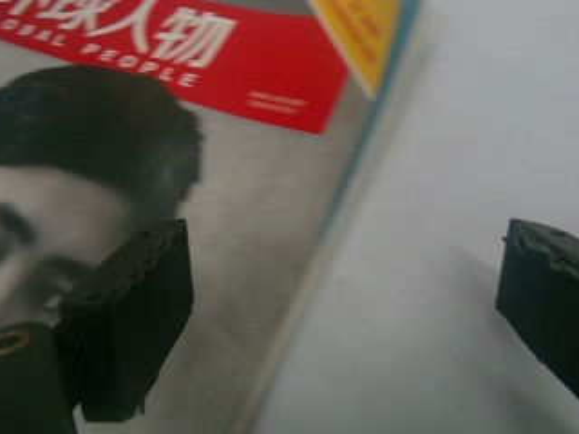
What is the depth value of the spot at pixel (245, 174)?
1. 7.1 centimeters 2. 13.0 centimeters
2
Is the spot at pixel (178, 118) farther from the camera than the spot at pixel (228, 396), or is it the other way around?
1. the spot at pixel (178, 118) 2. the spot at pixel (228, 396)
1
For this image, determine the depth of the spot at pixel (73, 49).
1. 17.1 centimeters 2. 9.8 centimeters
1
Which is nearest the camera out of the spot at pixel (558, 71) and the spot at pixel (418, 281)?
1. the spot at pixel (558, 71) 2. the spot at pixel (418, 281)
2
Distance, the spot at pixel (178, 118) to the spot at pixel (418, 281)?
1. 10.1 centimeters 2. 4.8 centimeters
1
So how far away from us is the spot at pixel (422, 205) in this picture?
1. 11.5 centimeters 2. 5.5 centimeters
1
